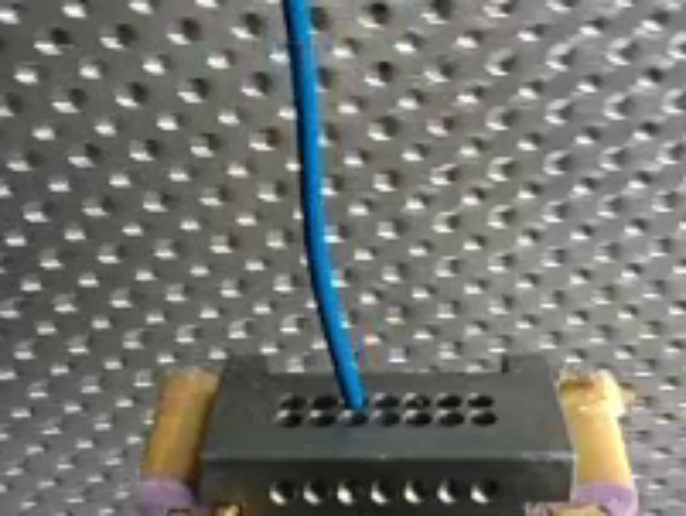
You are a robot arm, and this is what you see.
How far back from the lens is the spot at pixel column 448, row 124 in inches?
approximately 13.7 in
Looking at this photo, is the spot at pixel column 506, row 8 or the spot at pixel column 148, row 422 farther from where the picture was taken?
the spot at pixel column 148, row 422
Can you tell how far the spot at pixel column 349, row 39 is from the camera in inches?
approximately 12.9 in
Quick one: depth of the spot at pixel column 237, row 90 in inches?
approximately 13.1 in
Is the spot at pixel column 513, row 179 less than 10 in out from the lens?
no
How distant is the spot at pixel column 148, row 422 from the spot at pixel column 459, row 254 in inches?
approximately 5.6 in
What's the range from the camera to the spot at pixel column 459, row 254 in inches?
approximately 14.8 in
